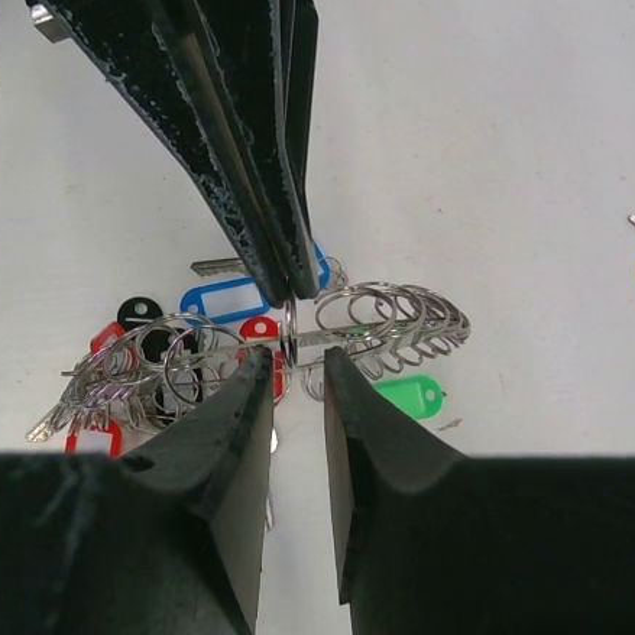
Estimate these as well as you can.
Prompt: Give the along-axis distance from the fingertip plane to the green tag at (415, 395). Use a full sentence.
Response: The forward distance from the fingertips along the gripper's axis to the green tag at (415, 395) is 6.4 cm.

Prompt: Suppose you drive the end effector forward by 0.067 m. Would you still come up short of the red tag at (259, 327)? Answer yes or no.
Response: yes

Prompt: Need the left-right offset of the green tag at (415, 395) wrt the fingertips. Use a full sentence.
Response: Compared with the fingertips, the green tag at (415, 395) sits off to the side by 5.9 cm to the right.

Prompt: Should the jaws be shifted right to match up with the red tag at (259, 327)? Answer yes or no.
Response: no

